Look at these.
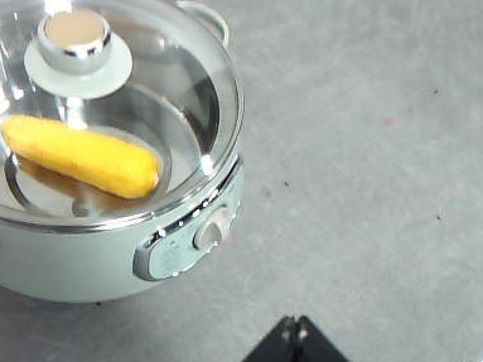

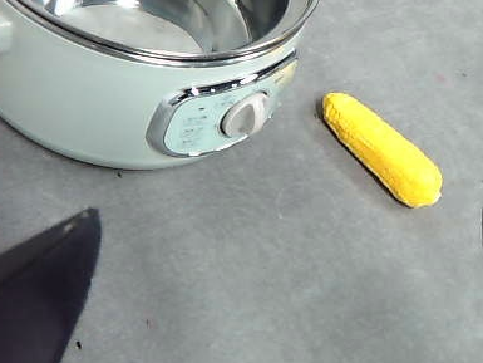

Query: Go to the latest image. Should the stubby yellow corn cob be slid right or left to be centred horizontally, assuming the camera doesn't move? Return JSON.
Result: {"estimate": "left"}
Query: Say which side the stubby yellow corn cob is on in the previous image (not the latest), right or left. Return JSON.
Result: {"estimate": "left"}
